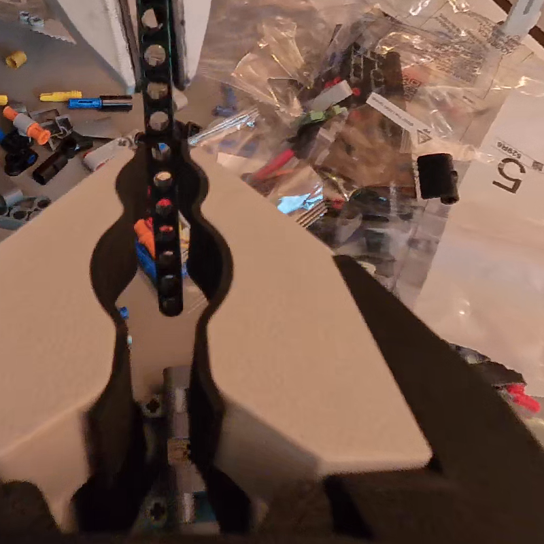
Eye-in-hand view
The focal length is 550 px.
Input: Is distance camera to pixel (124, 139) smaller than 14 cm? (yes/no)
Output: no
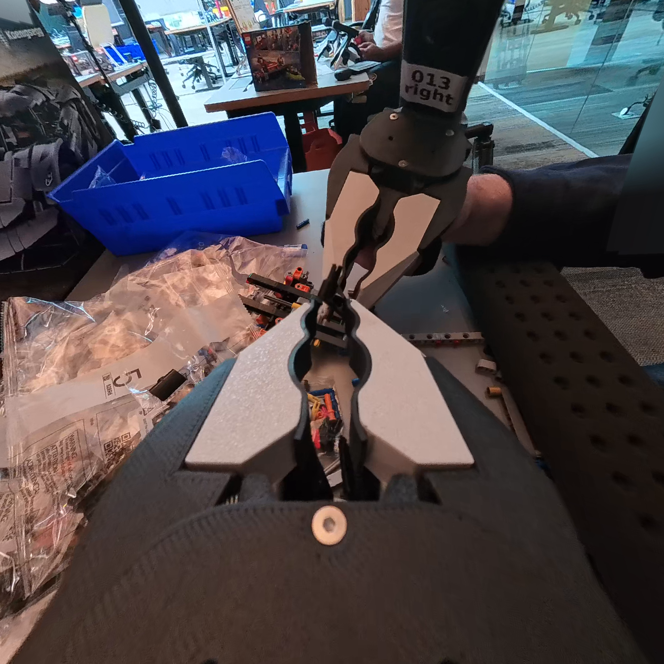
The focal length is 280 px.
Input: Is distance camera to pixel (273, 268) smaller than 72 cm? (yes/no)
Output: yes
